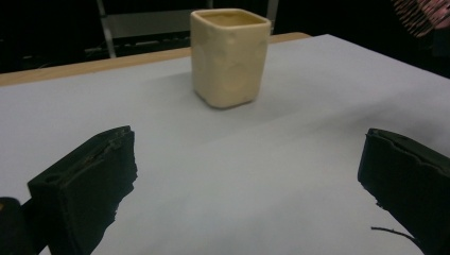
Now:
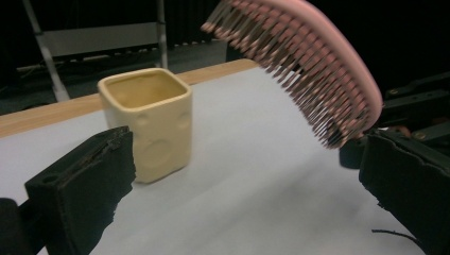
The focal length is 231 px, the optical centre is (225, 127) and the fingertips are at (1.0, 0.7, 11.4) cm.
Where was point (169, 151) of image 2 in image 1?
[244, 78]
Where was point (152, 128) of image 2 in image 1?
[236, 48]
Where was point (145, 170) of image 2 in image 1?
[224, 93]
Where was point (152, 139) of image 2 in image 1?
[234, 61]
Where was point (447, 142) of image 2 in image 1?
out of view
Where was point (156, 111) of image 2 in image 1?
[243, 32]
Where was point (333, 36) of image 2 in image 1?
out of view
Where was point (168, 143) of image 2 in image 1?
[245, 70]
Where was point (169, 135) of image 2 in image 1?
[247, 61]
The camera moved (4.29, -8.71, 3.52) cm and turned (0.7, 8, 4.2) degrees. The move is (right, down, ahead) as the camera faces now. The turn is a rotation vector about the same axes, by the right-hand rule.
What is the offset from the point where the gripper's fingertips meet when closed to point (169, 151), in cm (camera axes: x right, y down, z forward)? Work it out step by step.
In image 1: (244, 78)
Lens distortion: small
With the camera's turn undone = (244, 78) rotated by (-0.7, -8, -4.2) degrees = (208, 81)
Disparity in y = 81 - 151 = -70 px
Pixels from centre = 81 - 127 = -46 px
Depth = (focal length * move down - pixels from centre * move ahead) / disparity = (231 * (-8.71) - (-46) * 3.52) / (-70) = (-2012.01 - (-161.92)) / (-70) = -1850.09 / (-70) = 26.4 cm
Right of the camera = (x - centre x) * depth / focal length = (169 - 225) * 26.4 / 231 = -6.4 cm
Down from the camera = (y - centre y) * depth / focal length = (151 - 127) * 26.4 / 231 = 2.7 cm
From the fingertips = (right, down, depth) - fingertips = (-6.4, 2.7, 26.4) - (1.0, 0.7, 11.4) = (-7.4, 2.0, 15.0) cm
Would closing now pinch that exact spot? no
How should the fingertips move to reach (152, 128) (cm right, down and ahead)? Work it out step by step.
In image 1: (236, 48)
Lens distortion: small
With the camera's turn undone = (236, 48) rotated by (-0.7, -8, -4.2) degrees = (198, 51)
Disparity in y = 51 - 128 = -77 px
Pixels from centre = 51 - 127 = -76 px
Depth = (focal length * move down - pixels from centre * move ahead) / disparity = (231 * (-8.71) - (-76) * 3.52) / (-77) = (-2012.01 - (-267.52)) / (-77) = -1744.49 / (-77) = 22.7 cm
Right of the camera = (x - centre x) * depth / focal length = (152 - 225) * 22.7 / 231 = -7.2 cm
Down from the camera = (y - centre y) * depth / focal length = (128 - 127) * 22.7 / 231 = 0.1 cm
From the fingertips = (right, down, depth) - fingertips = (-7.2, 0.1, 22.7) - (1.0, 0.7, 11.4) = (-8.2, -0.6, 11.3) cm
Would closing now pinch that exact spot? no
